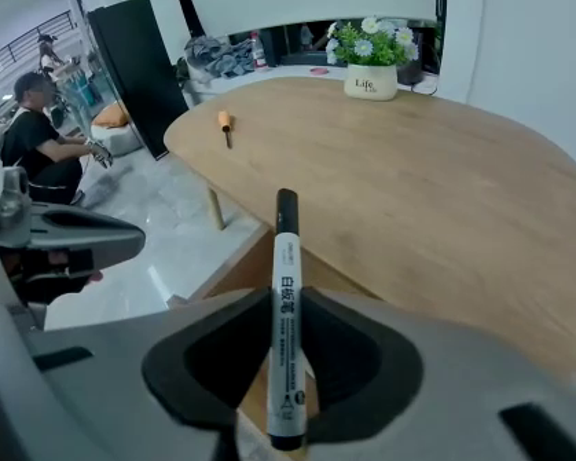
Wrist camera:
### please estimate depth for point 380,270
About 18.5 centimetres

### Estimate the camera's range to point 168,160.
About 126.8 centimetres

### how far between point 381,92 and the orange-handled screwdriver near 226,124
About 34.7 centimetres

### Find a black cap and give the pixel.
286,211

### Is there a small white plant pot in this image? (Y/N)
Y

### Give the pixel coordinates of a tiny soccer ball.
No tiny soccer ball visible

